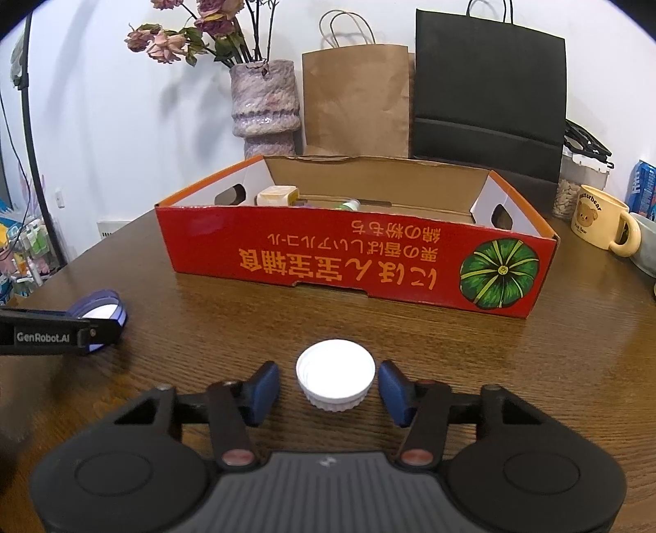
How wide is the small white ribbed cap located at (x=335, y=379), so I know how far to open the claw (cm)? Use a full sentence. The width across the small white ribbed cap located at (x=335, y=379) works out to 4.1 cm.
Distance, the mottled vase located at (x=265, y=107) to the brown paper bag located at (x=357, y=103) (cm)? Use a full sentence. The distance of the mottled vase located at (x=265, y=107) from the brown paper bag located at (x=357, y=103) is about 16.2 cm.
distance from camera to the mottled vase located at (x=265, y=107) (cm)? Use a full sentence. In camera coordinates, the mottled vase located at (x=265, y=107) has a depth of 45.3 cm.
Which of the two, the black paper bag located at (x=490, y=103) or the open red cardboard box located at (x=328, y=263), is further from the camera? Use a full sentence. Comparing how far the black paper bag located at (x=490, y=103) and the open red cardboard box located at (x=328, y=263) are from the camera, the farther is the black paper bag.
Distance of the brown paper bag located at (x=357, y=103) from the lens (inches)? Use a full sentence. From the viewpoint of this photo, the brown paper bag located at (x=357, y=103) is 17.9 in away.
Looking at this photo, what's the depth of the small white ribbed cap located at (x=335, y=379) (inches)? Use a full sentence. The small white ribbed cap located at (x=335, y=379) is at a depth of 5.9 in.
